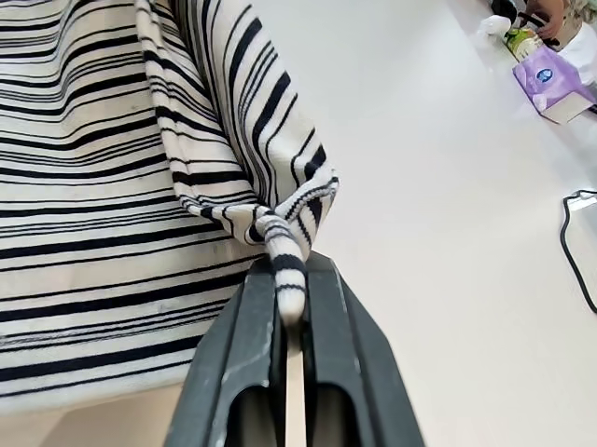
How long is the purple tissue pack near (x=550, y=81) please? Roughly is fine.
~143 mm
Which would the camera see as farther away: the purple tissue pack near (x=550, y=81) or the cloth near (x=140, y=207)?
the purple tissue pack
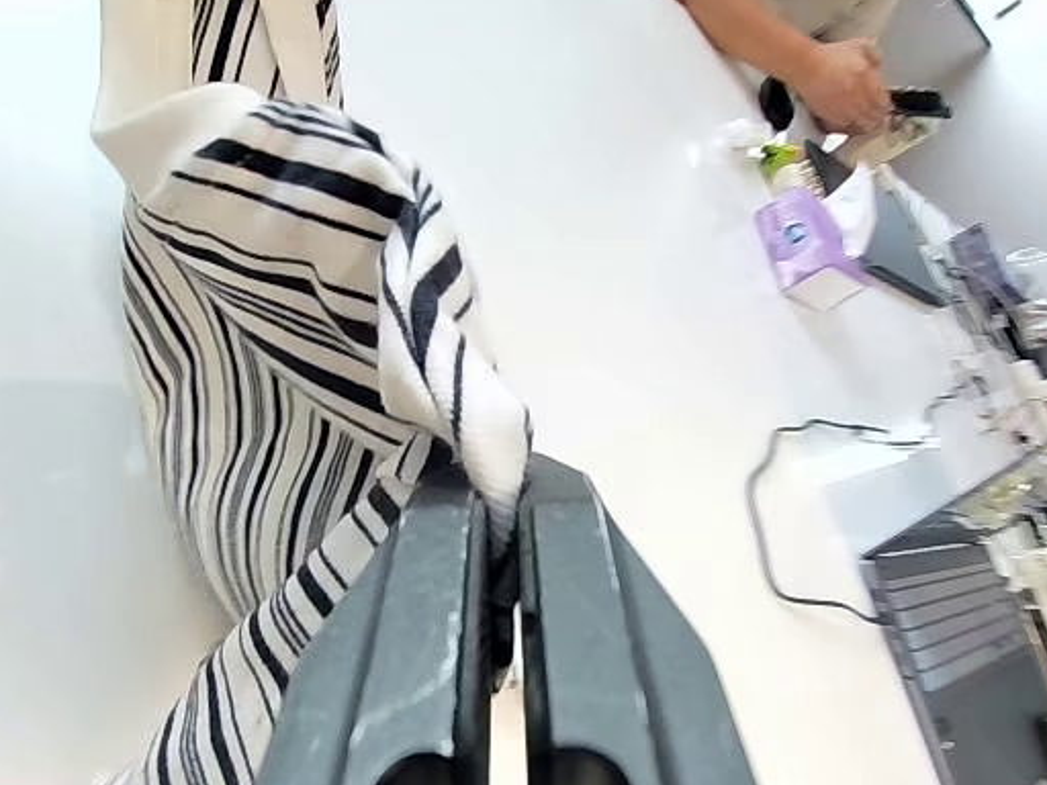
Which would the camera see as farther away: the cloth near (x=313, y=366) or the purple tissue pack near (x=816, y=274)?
the purple tissue pack
